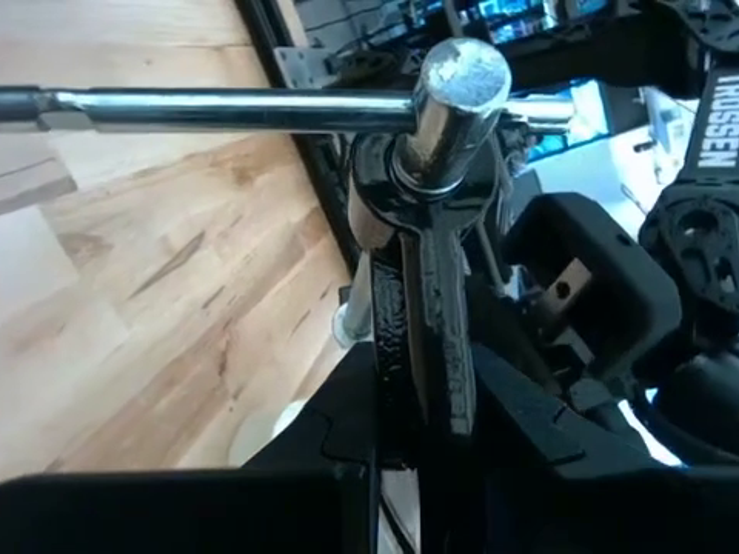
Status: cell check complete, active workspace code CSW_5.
(1) What's the camera depth reading for pixel <91, 23>? No need to be exact.
Solution: 340 mm
(2) Please report the distance between the lens and pixel <250, 117>. No need to be exact.
Solution: 78 mm
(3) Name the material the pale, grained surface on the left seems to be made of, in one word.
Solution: Wood
(4) What depth does the camera see pixel <444, 383> at? No need to be exact.
Solution: 79 mm
(5) How far into the scene is the silver screw handle at <210, 105>, counting from the camera? No need to be exact.
Solution: 77 mm
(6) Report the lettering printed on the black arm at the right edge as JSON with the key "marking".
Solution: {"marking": "THUSSEN"}
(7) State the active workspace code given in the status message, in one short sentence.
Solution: The active workspace code is CSW_5.
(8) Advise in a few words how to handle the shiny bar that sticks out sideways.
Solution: Grip it firmly and turn slowly.
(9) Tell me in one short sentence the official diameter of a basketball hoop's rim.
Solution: A basketball rim is 18 inches (about 46 cm) in diameter.
